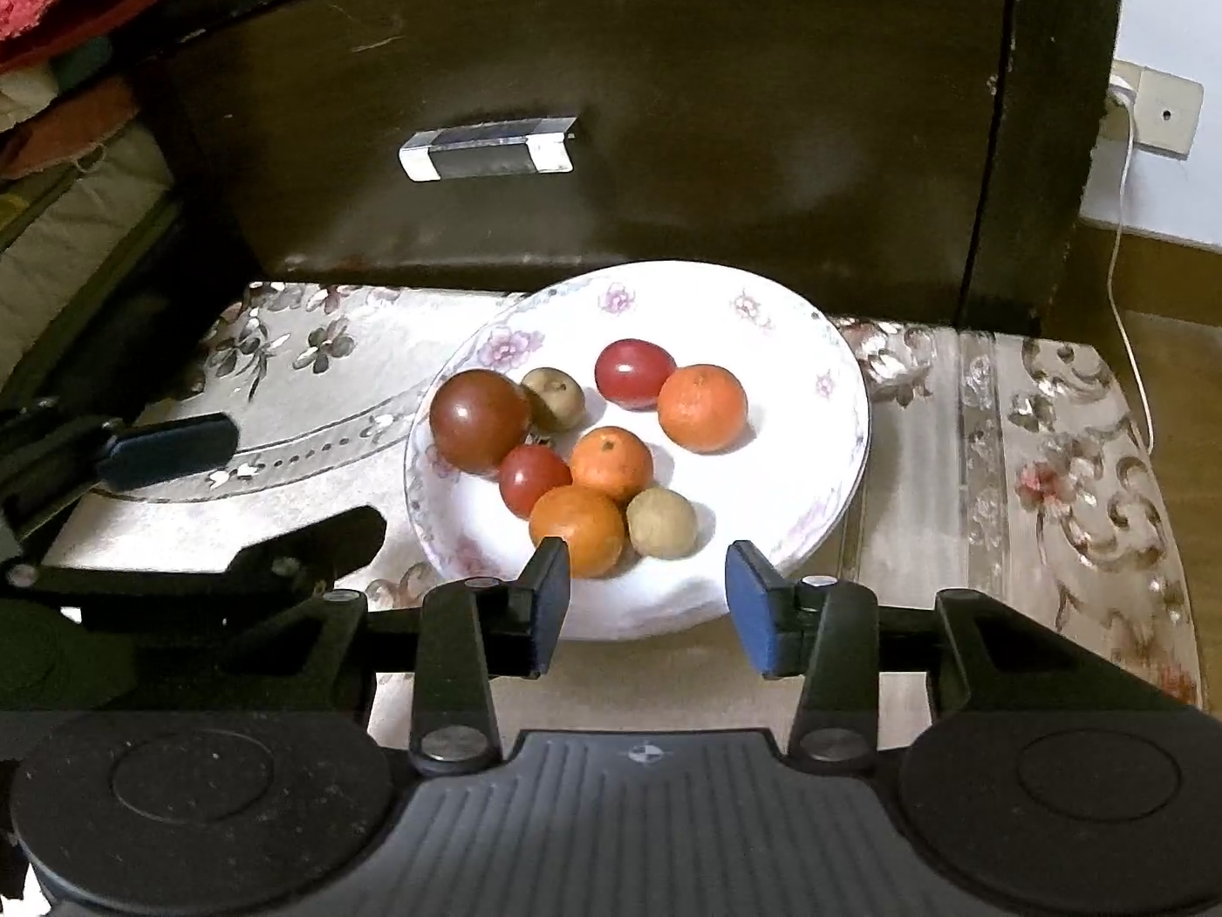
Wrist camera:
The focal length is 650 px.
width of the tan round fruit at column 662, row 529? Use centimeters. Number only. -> 2.4
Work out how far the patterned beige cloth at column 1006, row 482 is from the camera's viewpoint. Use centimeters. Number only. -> 22.8
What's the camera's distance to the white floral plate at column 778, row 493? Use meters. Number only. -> 0.231
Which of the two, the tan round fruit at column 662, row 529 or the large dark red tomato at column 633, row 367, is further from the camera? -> large dark red tomato
